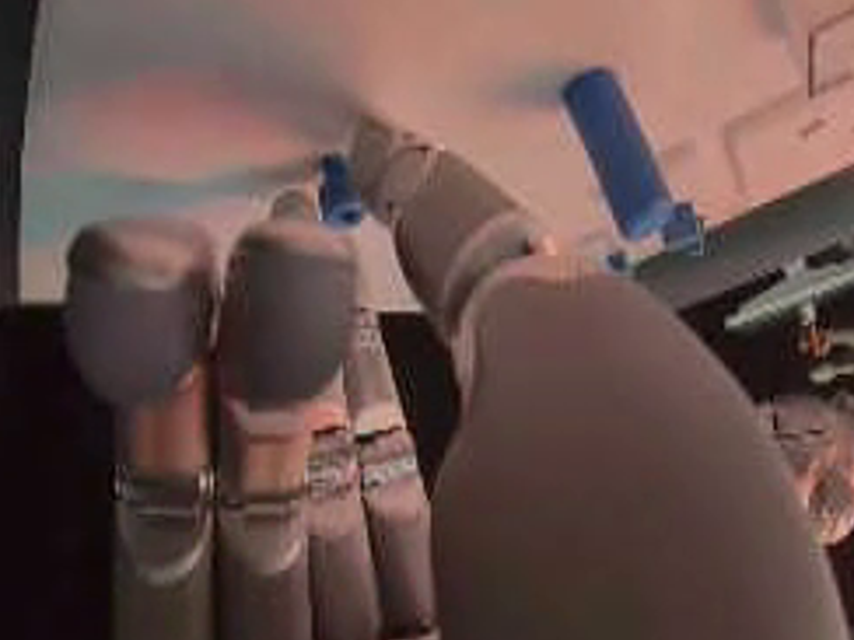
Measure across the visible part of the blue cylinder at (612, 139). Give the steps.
Actual size: about 3.9 cm
Edge pixels: (585, 75), (653, 232)
Size in the image = sqrt((653 - 585)^2 + (232 - 75)^2) = 171 px
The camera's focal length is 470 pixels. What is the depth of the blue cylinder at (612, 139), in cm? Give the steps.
Distance = focal length * actual size / size in the image = 470 * 3.9 / 171 = 10.7 cm
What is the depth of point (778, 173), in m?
0.238
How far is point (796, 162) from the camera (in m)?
0.228
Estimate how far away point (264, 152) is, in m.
0.123
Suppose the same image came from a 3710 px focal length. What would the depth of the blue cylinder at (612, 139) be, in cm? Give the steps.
Distance = focal length * actual size / size in the image = 3710 * 3.9 / 171 = 84.6 cm
